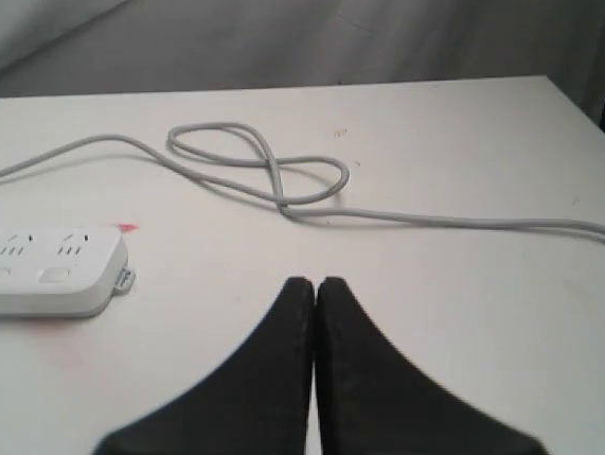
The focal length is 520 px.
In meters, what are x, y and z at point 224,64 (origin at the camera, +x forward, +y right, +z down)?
(0.927, -0.141, -0.294)

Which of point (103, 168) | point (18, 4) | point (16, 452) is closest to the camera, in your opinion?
point (16, 452)

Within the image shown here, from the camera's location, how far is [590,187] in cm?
46.2

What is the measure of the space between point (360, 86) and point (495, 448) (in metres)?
0.645

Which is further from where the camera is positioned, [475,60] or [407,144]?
[475,60]

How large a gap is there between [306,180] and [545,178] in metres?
0.218

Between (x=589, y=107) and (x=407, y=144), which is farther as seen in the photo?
(x=589, y=107)

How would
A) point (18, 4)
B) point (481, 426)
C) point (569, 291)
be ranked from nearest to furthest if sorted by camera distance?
point (481, 426) < point (569, 291) < point (18, 4)

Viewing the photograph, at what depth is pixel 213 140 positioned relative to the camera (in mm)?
567

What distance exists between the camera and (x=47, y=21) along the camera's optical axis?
0.865 meters

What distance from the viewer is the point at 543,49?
3.029 feet

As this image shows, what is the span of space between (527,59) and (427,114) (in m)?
0.467

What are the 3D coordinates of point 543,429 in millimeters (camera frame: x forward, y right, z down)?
(288, 129, 107)

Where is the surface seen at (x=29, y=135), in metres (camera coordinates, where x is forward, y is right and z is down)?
(0.594, -0.309, -0.105)

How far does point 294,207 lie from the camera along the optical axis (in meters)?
0.459

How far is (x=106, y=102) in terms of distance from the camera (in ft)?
2.153

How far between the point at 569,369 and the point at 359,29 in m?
0.725

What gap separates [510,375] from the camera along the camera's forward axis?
315 mm

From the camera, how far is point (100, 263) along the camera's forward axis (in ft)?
1.202

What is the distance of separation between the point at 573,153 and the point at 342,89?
280 millimetres

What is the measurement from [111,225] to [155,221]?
0.120 ft

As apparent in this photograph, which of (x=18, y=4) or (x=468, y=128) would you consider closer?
(x=468, y=128)

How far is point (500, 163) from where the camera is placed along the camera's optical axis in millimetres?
501
